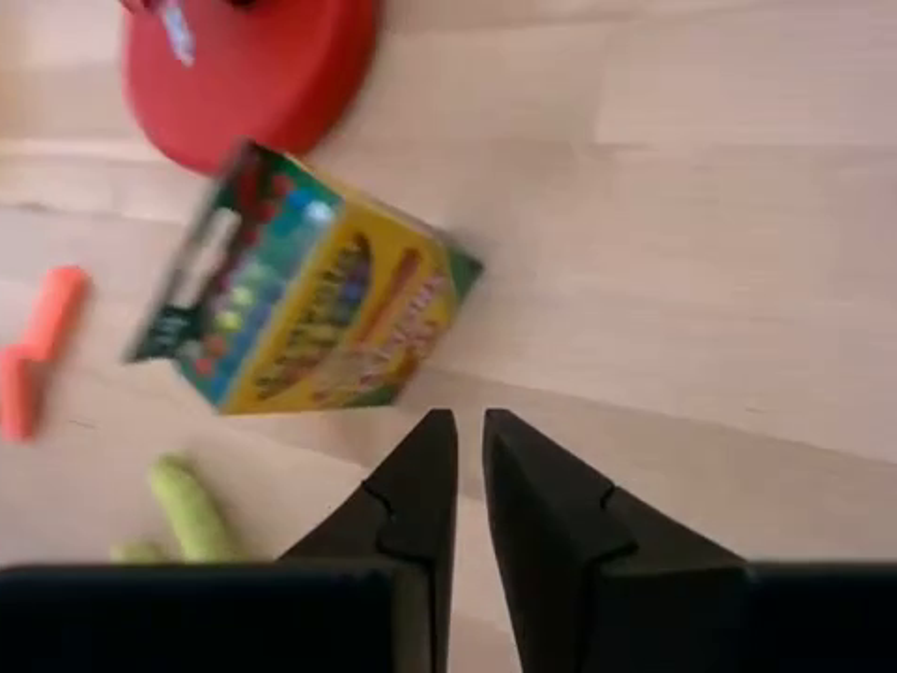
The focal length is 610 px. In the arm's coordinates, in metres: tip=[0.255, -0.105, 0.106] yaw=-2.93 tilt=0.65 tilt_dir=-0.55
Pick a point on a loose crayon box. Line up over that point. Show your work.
Loose crayon box: at (305, 283)
Going straight down, the gripper lands at: (615, 407)
Gap right in the image ≈ -0.062 m
Gap up in the image ≈ 0.036 m
Image right, in the arm's axes = (cos(yaw), sin(yaw)) = (cos(-2.93), sin(-2.93)) = (-0.978, -0.210)
Image up, in the arm's axes = (-sin(yaw), cos(yaw)) = (0.210, -0.978)
Move = gap right × image right + gap up × image up = -0.062 × (-0.978, -0.210) + 0.036 × (0.210, -0.978) = (0.068, -0.022) m
Target = tip + move = (0.255, -0.105) + (0.068, -0.022) = (0.323, -0.127) m
Distance to move = √(0.068² + (-0.022)²) = 0.071 m
Lined up already (within 0.02 m)? 0.071 ≥ 0.02, so no
